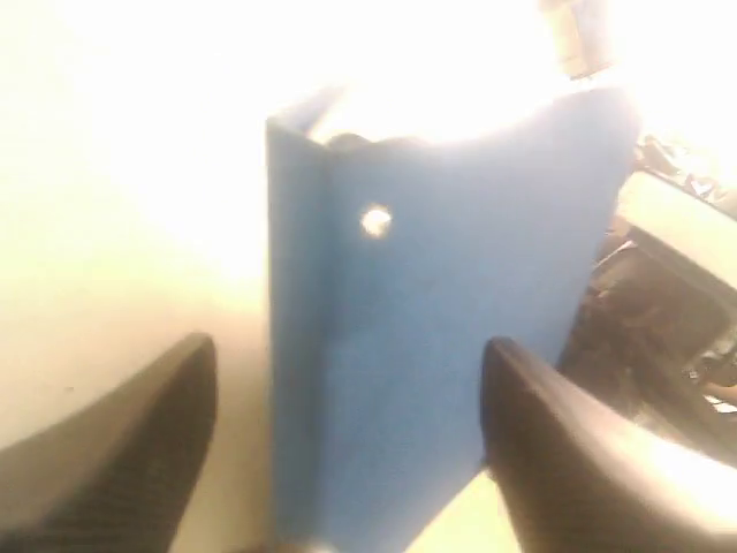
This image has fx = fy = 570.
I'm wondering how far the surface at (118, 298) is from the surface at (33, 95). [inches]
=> 2.9 in.
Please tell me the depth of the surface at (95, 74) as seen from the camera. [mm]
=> 213 mm.
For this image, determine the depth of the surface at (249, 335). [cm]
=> 23.6 cm.
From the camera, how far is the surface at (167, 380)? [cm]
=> 9.2 cm.
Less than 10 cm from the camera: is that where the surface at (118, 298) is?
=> No.
